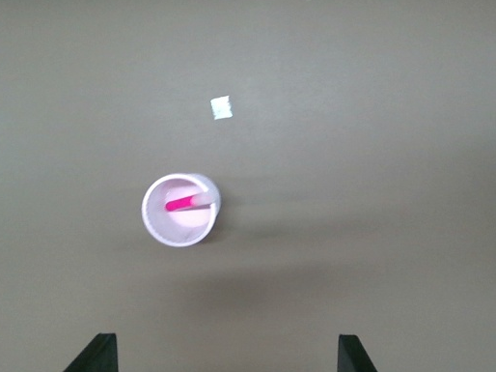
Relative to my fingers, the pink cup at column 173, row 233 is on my left.
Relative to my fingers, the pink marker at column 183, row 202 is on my left.
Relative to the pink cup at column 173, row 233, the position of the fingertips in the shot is lower.
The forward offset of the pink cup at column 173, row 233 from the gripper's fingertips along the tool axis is 35.5 centimetres.
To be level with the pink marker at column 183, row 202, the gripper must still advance 36.3 centimetres.
